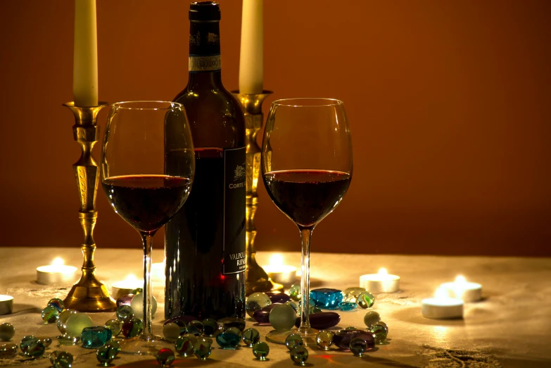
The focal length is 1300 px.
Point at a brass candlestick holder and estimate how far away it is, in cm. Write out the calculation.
Location: (87, 213)
Edge pixels: (84, 108), (90, 311)
Apparent size = √((90 − 84)² + (311 − 108)²) = 203 px
True size ≈ 19.3 cm
Depth = focal length × true size / apparent size = 1300 × 19.3 / 203 = 123.6 cm
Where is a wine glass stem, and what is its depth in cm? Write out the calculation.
Location: (305, 278)
Edge pixels: (304, 330), (305, 228)
Apparent size = √((305 − 304)² + (330 − 228)²) = 102 px
True size ≈ 8.8 cm
Depth = focal length × true size / apparent size = 1300 × 8.8 / 102 = 112.2 cm
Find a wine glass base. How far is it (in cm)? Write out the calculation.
Location: (284, 334)
Edge pixels: (266, 336), (317, 334)
Apparent size = √((317 − 266)² + (336 − 334)²) = 51 px
True size ≈ 4.4 cm
Depth = focal length × true size / apparent size = 1300 × 4.4 / 51 = 112.2 cm
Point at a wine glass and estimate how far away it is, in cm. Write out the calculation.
Location: (147, 181)
Edge pixels: (145, 352), (147, 101)
Apparent size = √((147 − 145)² + (352 − 101)²) = 251 px
True size ≈ 20.6 cm
Depth = focal length × true size / apparent size = 1300 × 20.6 / 251 = 106.7 cm
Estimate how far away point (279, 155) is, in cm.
109.4
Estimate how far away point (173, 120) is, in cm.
106.8
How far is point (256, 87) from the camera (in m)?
1.315
